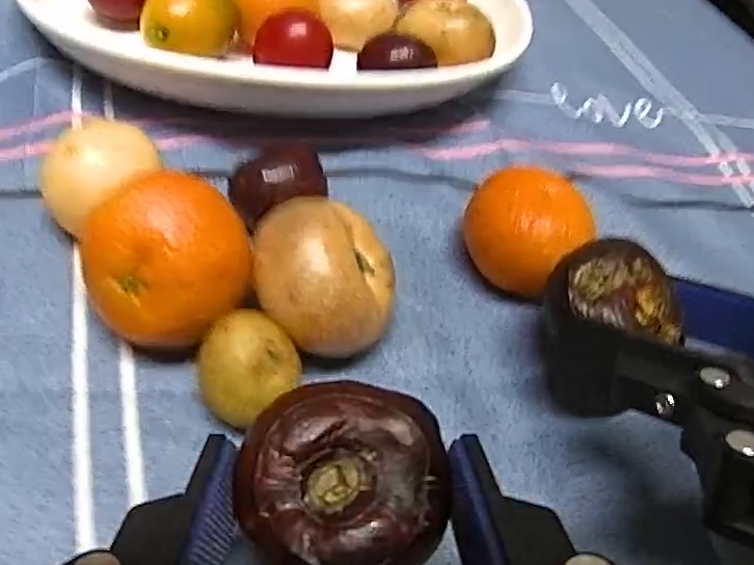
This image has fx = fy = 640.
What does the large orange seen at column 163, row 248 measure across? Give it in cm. 4.3
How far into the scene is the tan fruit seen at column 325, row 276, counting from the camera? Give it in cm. 15.7
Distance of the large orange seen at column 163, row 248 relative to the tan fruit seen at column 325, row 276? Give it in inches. 1.6
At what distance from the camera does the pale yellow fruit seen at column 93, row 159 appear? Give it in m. 0.174
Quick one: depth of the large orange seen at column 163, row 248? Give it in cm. 14.8
